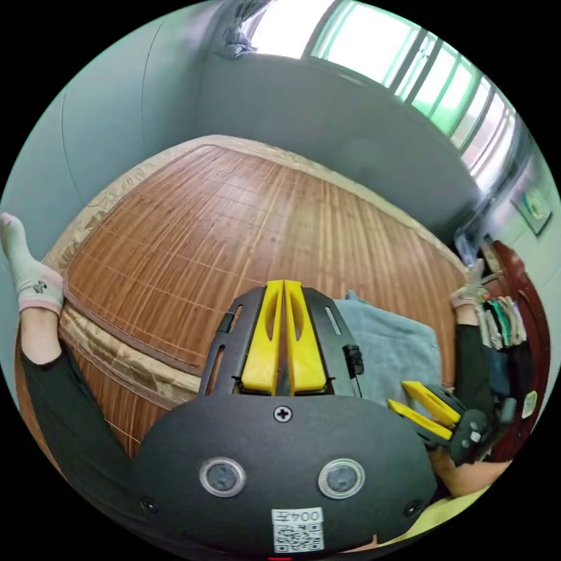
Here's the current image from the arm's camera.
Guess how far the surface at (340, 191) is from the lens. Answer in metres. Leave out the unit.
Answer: 0.518
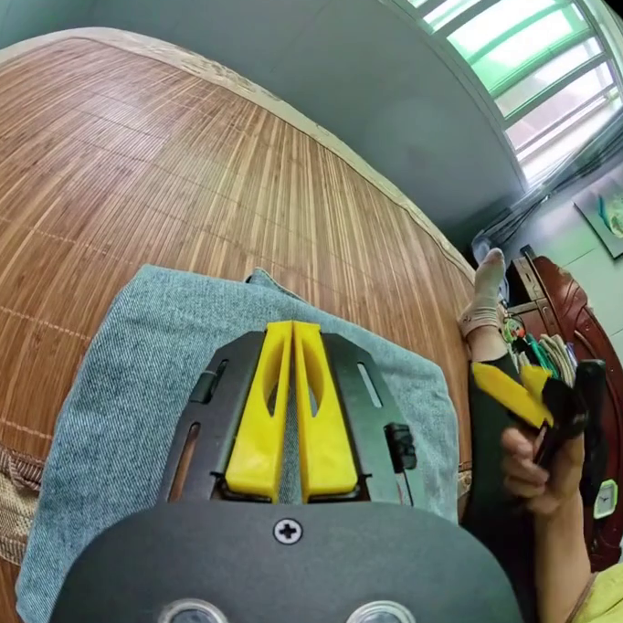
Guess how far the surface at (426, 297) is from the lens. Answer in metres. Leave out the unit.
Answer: 0.506
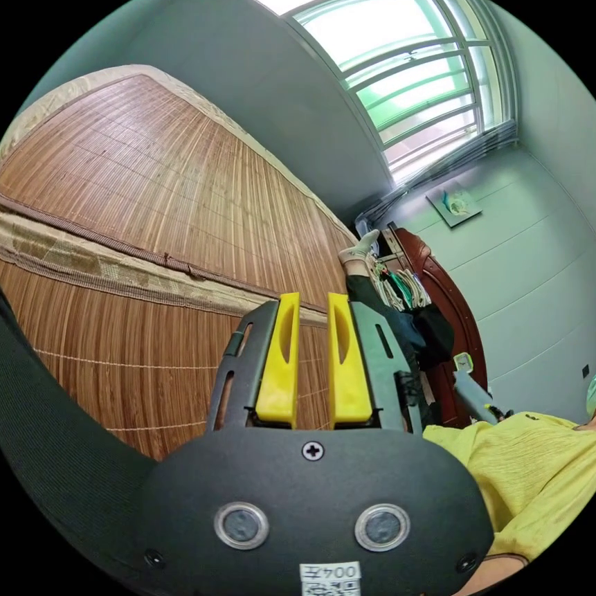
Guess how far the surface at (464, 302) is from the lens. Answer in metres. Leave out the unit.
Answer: 1.337
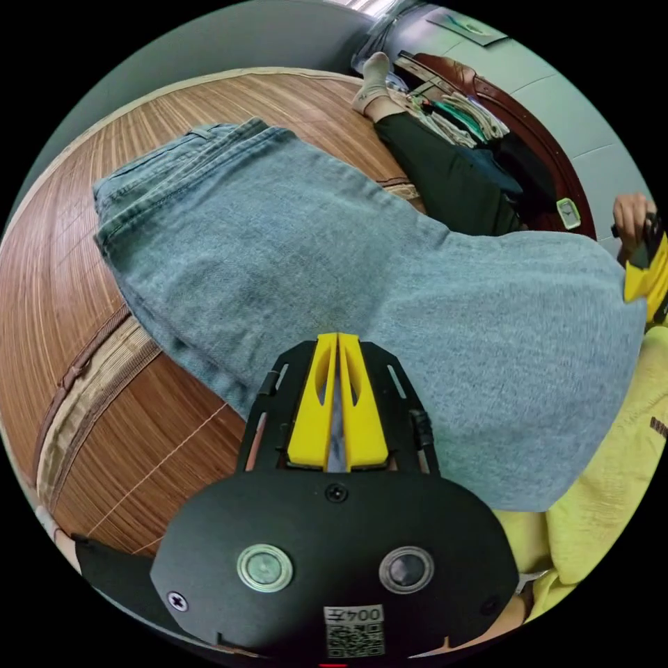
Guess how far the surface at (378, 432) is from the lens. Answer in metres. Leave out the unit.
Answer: 0.069
